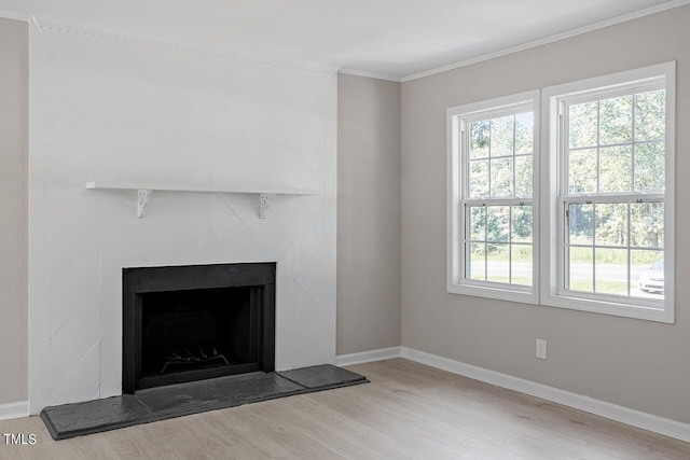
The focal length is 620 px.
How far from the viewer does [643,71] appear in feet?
11.9

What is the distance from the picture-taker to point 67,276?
3.93 m

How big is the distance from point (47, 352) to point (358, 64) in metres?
3.08

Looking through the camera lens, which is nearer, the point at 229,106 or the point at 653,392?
the point at 653,392

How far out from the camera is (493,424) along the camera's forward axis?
3707mm

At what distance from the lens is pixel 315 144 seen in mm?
4980

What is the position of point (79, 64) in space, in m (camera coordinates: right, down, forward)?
(-1.71, -1.07, 3.96)

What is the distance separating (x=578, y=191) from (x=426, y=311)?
1716 millimetres

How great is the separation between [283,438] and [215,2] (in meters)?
2.51

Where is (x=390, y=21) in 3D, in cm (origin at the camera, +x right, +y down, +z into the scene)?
(29, -131, 385)

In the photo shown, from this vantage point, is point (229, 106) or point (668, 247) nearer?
point (668, 247)

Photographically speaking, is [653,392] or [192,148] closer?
[653,392]

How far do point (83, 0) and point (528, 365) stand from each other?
3691mm

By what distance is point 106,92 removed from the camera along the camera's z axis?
4066 millimetres

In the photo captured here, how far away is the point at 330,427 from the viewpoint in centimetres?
368

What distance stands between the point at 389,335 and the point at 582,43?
9.27 feet

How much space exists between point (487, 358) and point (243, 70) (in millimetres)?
2850

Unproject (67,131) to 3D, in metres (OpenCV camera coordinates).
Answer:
(-1.77, -0.63, 3.93)

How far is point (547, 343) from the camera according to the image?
4.23m

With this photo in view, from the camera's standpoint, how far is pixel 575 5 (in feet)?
11.6

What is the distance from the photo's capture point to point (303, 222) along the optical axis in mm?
4934
